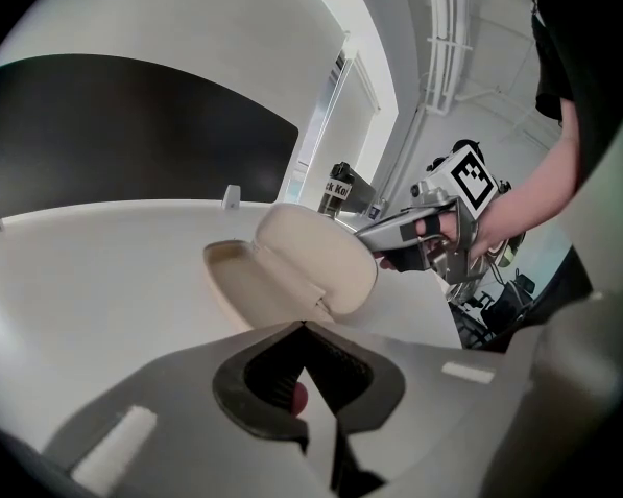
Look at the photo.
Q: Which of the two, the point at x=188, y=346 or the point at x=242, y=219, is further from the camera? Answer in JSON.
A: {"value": "point at x=242, y=219"}
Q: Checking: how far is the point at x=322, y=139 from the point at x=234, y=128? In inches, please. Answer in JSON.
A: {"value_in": 26.7}
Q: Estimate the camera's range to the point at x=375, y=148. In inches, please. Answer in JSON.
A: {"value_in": 46.6}
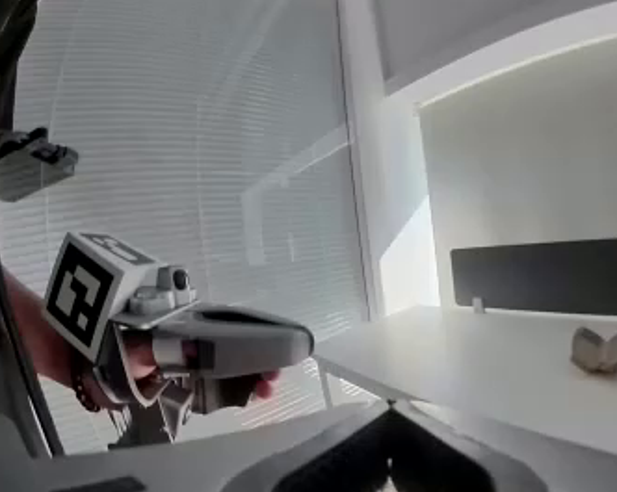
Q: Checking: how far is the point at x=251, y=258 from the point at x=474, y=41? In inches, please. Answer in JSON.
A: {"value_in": 44.4}
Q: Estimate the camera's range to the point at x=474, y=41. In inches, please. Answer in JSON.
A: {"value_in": 31.6}
